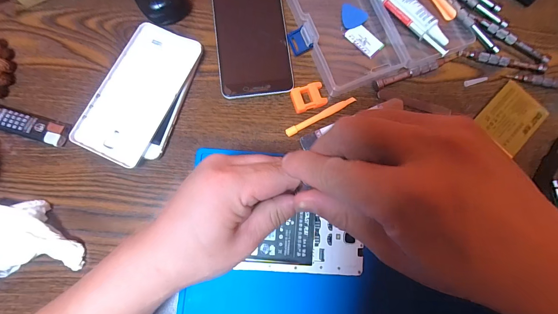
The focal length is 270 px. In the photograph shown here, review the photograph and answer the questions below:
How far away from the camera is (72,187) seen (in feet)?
0.880

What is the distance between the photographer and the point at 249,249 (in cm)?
19.4

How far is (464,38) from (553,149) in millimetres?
153

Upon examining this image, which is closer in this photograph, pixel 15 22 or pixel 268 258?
pixel 268 258

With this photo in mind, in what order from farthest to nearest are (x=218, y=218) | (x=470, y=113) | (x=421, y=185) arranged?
(x=470, y=113), (x=218, y=218), (x=421, y=185)

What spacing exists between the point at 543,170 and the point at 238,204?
1.053 feet

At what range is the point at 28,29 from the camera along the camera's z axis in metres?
0.292

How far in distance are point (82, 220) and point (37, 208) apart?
3.9 centimetres

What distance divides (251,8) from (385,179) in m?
0.256

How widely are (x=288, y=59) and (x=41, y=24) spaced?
272 mm

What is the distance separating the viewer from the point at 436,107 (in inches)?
11.46

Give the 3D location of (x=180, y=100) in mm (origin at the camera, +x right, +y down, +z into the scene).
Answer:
(-102, -59, 282)

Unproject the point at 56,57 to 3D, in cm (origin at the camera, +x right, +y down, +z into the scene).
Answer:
(-23.7, -10.6, 28.9)

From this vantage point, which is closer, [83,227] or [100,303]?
[100,303]

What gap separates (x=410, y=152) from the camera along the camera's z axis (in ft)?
0.398

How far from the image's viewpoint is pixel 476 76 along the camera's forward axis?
11.95 inches

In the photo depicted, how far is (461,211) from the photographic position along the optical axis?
0.346 ft

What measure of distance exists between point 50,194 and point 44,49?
0.512ft

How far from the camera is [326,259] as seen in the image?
0.255 meters

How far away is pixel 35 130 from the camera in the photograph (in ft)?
0.870

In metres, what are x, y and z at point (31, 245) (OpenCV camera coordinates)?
(-0.224, 0.080, 0.246)

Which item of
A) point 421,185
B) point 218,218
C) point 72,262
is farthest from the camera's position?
point 72,262

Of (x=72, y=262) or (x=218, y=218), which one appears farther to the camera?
(x=72, y=262)
